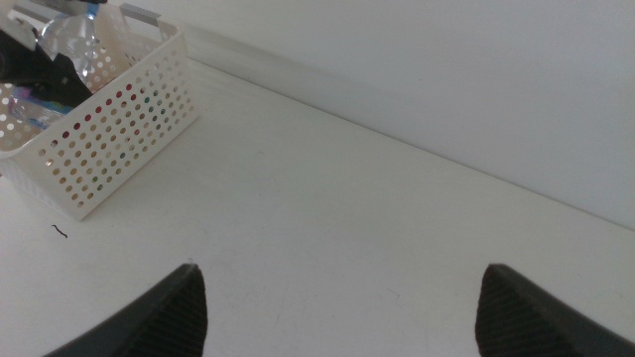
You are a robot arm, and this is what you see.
Has the spot at [164, 97] got more than 40 centimetres of space between it and the camera? (Y/N) Y
Has the spot at [54, 77] got more than 20 centimetres of space between it and the camera? (Y/N) Y
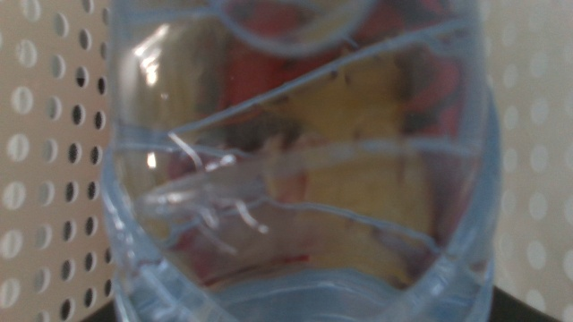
Has the spot at [501, 262] got more than 17 centimetres of space between it and the camera? (Y/N) Y
Has the spot at [432, 301] got more than 20 centimetres of space between it and the camera? (Y/N) N
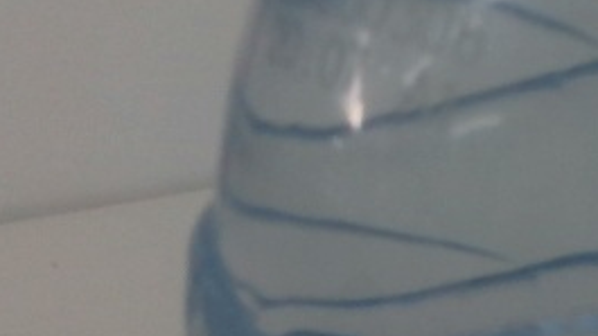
Has the spot at [32, 62] got more than 10 centimetres of space between it and the camera? (Y/N) Y
Has the spot at [44, 294] got more than 16 centimetres of space between it and the camera? (Y/N) Y
